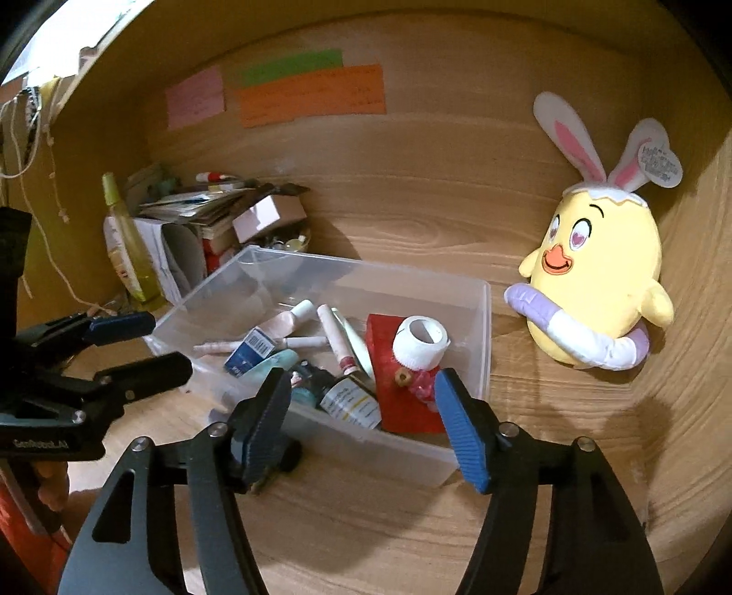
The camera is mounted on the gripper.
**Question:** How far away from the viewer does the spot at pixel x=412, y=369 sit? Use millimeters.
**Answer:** The depth is 206 millimeters.

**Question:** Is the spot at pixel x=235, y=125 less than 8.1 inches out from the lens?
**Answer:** no

